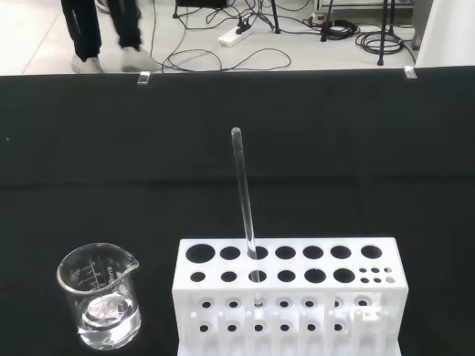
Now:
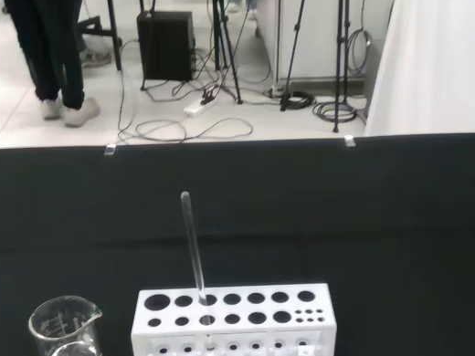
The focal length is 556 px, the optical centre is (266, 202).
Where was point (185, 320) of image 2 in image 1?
[233, 276]
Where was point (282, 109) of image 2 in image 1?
[323, 39]
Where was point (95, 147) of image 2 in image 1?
[127, 75]
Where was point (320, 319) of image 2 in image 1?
[388, 280]
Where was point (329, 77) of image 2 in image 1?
[374, 4]
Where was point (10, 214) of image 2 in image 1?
[38, 147]
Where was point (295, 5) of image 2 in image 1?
out of view
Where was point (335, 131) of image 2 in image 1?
[380, 64]
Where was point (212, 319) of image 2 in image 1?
[263, 275]
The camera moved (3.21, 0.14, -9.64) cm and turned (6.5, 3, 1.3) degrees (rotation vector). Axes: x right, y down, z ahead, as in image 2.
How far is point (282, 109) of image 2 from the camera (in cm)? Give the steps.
In image 1: (323, 39)
Lens distortion: small
Without the rotation = (323, 39) rotated by (-6.5, -3, -1.3) degrees = (290, 105)
Parallax in x = 290 - 282 = 8 px, too small to triangulate
Depth by eye ≈ 310.2 cm
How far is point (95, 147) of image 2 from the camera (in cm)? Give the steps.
In image 1: (127, 75)
Lens distortion: small
Without the rotation = (127, 75) rotated by (-6.5, -3, -1.3) degrees = (96, 142)
Parallax in y = 142 - 147 = -5 px, too small to triangulate
Depth by eye ≈ 115.2 cm
